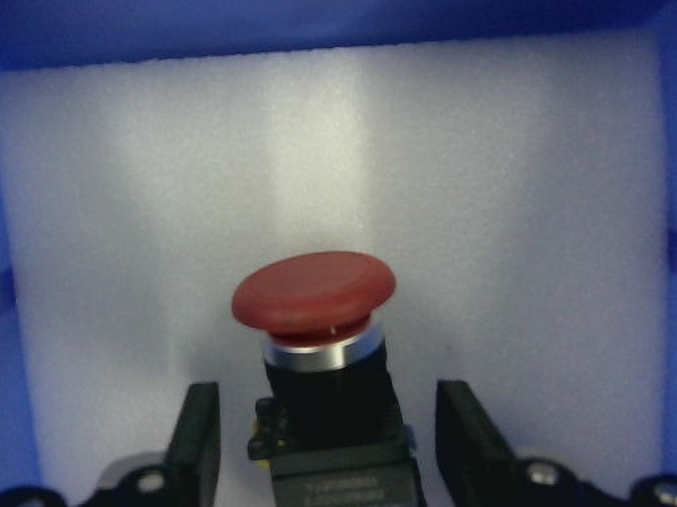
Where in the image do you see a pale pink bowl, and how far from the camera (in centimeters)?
not in frame
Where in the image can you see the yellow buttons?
not in the image
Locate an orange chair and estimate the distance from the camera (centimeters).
not in this picture
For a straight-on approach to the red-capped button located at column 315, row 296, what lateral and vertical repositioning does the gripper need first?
0.4 centimetres left; 3.5 centimetres up
